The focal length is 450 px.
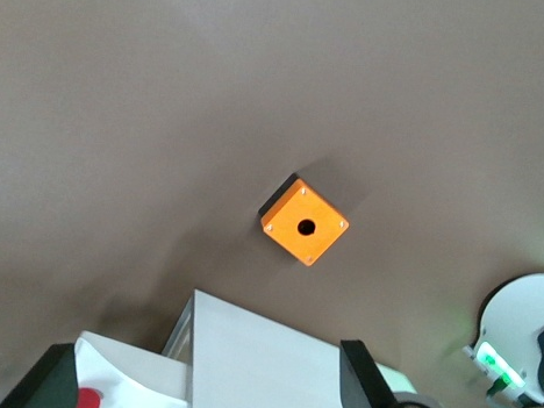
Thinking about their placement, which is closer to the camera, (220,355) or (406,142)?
(220,355)

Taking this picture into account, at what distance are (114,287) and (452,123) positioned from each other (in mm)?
496

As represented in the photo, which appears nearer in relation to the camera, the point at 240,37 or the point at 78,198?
the point at 240,37

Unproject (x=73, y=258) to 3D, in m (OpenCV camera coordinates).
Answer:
(-0.266, 0.073, 0.586)

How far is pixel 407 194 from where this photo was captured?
611 millimetres

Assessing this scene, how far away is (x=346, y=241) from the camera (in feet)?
2.05

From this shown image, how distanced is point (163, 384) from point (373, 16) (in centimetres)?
46.2

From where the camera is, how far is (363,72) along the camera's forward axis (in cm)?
54.9

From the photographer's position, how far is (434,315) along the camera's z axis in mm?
683

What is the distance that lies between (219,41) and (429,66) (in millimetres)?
257

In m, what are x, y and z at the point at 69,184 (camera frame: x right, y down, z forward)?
(-0.258, -0.025, 0.551)

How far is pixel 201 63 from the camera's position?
1.711 feet

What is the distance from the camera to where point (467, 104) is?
0.58 m

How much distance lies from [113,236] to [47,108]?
0.594 ft

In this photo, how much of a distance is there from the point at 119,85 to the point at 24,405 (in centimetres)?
46.5

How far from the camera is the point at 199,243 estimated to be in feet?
1.97

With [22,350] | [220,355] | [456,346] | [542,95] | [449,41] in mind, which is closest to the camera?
[220,355]

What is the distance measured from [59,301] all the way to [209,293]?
0.21 meters

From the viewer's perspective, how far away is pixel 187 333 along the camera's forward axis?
54.3cm

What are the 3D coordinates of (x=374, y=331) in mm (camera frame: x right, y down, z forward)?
(149, 187, 680)

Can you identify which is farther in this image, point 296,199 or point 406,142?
point 406,142

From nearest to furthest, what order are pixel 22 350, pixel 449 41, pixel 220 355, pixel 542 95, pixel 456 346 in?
pixel 220 355 → pixel 449 41 → pixel 542 95 → pixel 22 350 → pixel 456 346

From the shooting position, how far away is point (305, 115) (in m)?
0.56
